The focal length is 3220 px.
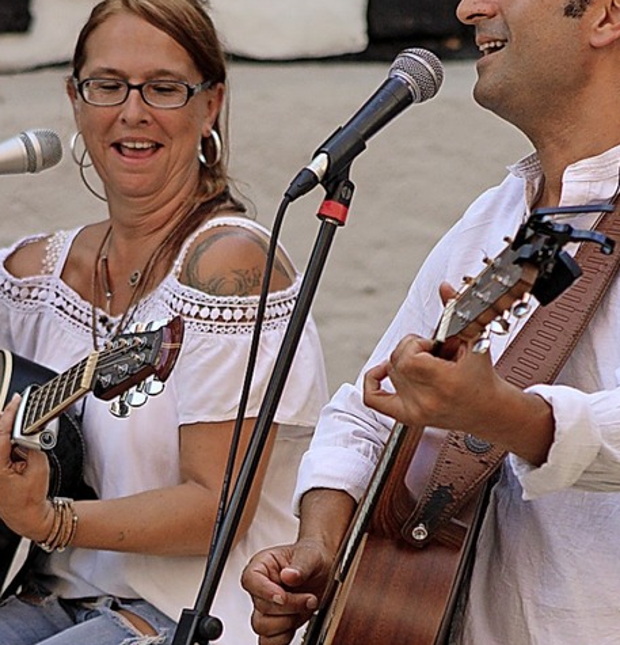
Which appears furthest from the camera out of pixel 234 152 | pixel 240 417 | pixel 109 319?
pixel 234 152

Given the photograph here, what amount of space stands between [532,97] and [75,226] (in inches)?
143

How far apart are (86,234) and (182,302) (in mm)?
779

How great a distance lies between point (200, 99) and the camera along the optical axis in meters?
5.85

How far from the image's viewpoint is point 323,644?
4204 millimetres

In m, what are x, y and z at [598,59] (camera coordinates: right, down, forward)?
(0.41, -0.37, 4.52)

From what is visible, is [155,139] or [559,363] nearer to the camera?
[559,363]

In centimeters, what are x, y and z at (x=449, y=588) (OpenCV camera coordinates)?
(18, 34, 409)

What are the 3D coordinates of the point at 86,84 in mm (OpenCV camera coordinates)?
(-406, -430, 5836)

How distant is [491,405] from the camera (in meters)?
3.65

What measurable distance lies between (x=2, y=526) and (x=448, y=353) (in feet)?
6.08

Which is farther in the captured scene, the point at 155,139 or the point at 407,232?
the point at 407,232

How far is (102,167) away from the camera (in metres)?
5.89

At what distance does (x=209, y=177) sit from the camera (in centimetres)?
595

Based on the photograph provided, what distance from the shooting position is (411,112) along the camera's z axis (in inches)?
314

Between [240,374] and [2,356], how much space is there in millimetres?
465

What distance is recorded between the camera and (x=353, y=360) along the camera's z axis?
8072 millimetres

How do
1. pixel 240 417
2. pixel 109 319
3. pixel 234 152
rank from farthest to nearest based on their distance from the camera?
pixel 234 152 → pixel 109 319 → pixel 240 417

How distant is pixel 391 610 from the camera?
4086mm

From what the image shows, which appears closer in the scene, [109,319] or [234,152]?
[109,319]

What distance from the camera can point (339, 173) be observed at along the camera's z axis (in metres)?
3.92

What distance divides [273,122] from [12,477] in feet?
10.7

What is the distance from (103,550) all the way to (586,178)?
1235mm
